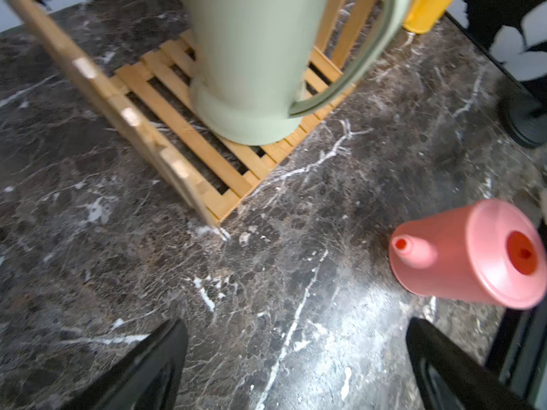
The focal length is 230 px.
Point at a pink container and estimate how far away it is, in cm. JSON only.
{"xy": [468, 254], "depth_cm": 20.3}
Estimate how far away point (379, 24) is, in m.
0.142
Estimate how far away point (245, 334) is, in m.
0.251
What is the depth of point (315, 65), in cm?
35.5
